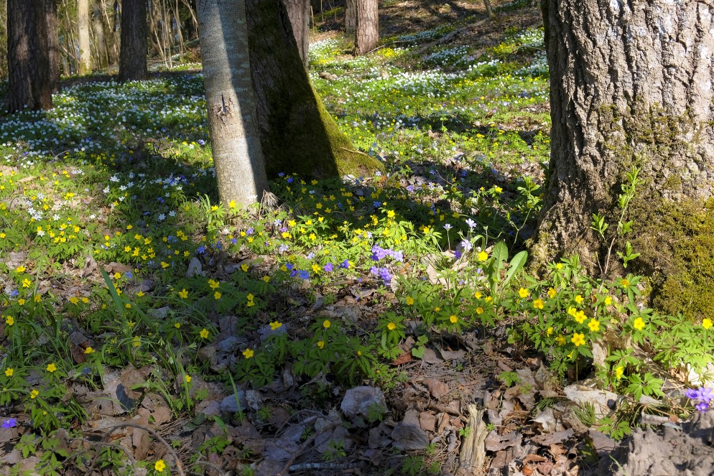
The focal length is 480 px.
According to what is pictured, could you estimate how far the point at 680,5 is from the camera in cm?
247

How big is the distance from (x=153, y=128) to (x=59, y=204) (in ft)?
11.2

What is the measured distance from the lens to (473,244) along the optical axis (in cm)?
348

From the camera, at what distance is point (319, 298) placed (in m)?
3.36

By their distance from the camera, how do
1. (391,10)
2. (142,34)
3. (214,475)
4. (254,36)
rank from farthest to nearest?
(391,10) > (142,34) > (254,36) > (214,475)

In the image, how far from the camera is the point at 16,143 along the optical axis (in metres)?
7.41

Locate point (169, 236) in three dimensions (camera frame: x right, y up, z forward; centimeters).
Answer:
(-165, 1, 425)

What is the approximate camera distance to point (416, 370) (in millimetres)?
2616

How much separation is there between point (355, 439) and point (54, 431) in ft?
4.63

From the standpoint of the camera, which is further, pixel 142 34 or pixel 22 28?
pixel 142 34

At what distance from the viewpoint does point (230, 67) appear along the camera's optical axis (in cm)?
414

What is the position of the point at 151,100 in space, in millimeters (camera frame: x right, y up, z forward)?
(-4643, 3111, 10884)

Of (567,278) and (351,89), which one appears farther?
(351,89)

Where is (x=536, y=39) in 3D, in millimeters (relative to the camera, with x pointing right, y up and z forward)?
(4974, 5522, 13406)

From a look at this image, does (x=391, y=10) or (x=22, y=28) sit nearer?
(x=22, y=28)

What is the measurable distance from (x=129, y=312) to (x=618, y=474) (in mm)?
2779

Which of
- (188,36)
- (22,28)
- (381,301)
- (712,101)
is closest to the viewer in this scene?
(712,101)

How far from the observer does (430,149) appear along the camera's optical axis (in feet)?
20.5

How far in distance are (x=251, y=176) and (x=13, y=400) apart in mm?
2510

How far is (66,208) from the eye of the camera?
16.0 feet

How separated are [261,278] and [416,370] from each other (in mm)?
1441

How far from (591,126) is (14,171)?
6.63 m

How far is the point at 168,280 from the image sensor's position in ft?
11.9
